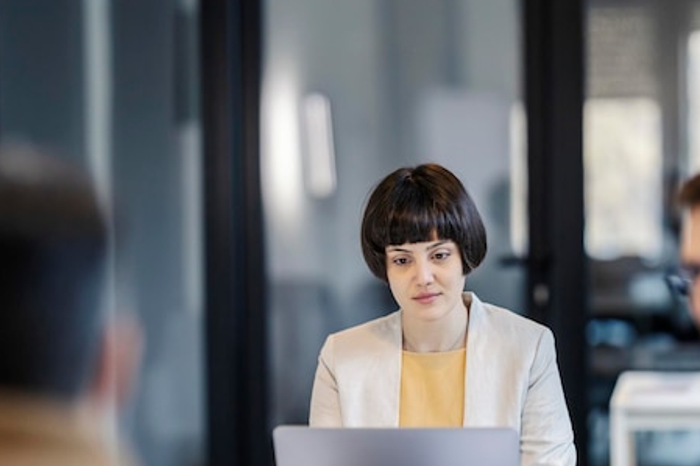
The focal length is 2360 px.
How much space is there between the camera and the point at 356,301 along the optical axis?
775 cm

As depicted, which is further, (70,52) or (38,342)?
(70,52)

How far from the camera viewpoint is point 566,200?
294 inches

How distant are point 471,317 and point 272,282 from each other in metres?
2.90

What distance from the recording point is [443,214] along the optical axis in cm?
494

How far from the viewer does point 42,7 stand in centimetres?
795

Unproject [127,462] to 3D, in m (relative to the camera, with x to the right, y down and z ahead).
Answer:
(-0.19, 0.20, 2.06)

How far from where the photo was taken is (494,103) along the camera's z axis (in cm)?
758

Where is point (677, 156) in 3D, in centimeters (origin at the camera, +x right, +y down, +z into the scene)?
(103, -24, 746)

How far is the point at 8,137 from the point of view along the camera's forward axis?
26.0 feet

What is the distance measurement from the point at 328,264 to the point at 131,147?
78 cm

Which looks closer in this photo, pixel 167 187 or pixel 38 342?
pixel 38 342

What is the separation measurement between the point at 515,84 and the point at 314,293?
968 mm

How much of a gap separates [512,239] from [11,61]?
1.81m

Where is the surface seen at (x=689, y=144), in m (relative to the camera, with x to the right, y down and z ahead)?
(1.07, -0.28, 7.45)

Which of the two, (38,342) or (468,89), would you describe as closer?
(38,342)

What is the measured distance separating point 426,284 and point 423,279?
0.04 feet

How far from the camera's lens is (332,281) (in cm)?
777

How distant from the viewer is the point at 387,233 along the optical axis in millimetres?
4963

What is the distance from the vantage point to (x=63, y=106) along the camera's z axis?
796 cm

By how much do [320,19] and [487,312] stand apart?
9.43ft
